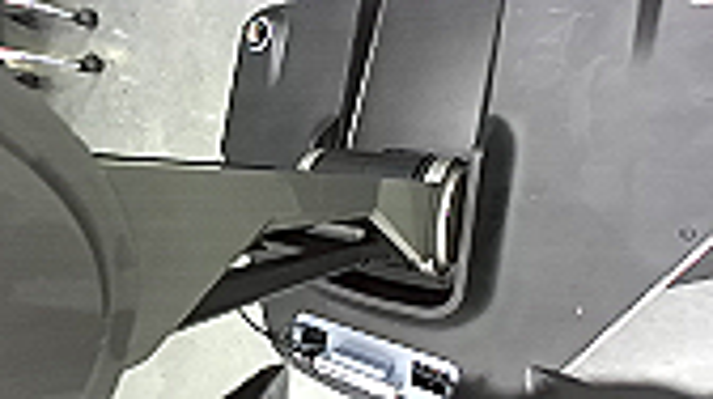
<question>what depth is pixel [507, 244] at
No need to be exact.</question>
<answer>388 millimeters</answer>
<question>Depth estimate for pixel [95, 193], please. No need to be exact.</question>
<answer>105 millimeters</answer>
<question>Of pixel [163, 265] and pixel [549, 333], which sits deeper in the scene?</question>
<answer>Pixel [549, 333]</answer>
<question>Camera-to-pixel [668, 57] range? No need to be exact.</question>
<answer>347 millimeters</answer>
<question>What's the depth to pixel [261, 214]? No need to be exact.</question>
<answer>189 millimeters</answer>
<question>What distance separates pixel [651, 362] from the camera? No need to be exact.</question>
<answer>553 millimeters</answer>
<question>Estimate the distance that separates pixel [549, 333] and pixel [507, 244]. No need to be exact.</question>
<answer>92 millimeters</answer>
